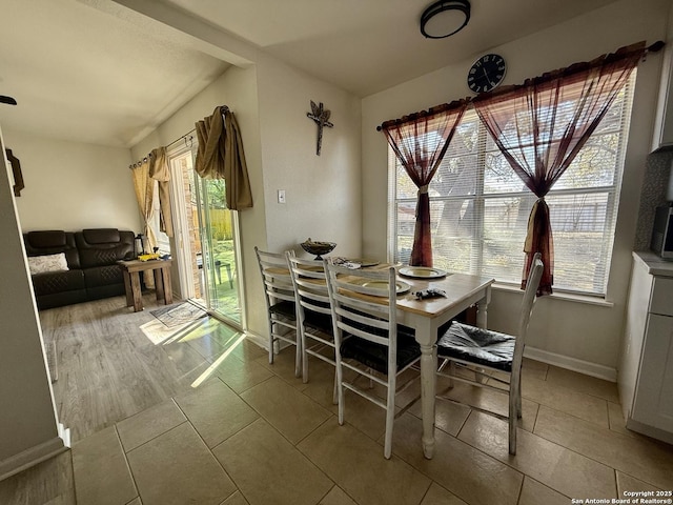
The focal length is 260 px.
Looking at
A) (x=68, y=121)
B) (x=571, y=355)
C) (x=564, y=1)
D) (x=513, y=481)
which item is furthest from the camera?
(x=68, y=121)

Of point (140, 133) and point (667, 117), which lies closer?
point (667, 117)

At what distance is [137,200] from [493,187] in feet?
18.6

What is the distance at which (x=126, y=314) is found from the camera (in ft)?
11.2

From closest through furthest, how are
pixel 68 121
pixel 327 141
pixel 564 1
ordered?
pixel 564 1
pixel 327 141
pixel 68 121

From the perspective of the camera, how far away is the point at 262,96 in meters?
2.10

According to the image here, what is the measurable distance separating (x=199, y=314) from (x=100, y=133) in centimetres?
319

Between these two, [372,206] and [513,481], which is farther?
[372,206]

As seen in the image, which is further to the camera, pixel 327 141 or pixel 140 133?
pixel 140 133

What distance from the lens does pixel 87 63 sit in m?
2.19

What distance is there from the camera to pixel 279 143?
2229mm

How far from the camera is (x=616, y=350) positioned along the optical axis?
183 centimetres

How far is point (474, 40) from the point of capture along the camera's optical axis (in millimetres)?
1985

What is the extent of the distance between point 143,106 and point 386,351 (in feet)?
12.2

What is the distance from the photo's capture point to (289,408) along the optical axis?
168 centimetres

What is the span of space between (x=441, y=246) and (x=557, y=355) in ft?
3.97

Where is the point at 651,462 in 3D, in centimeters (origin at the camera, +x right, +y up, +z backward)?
(150, -100, -126)

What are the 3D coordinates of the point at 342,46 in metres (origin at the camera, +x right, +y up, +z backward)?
(0.04, 1.57, -2.03)

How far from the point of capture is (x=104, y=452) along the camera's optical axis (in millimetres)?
1398

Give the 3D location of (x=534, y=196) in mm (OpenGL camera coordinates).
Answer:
(1529, 434, -2043)

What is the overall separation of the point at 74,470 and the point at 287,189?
6.91 ft

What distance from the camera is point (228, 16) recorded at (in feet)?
5.55

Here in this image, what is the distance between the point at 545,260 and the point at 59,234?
6.17 metres
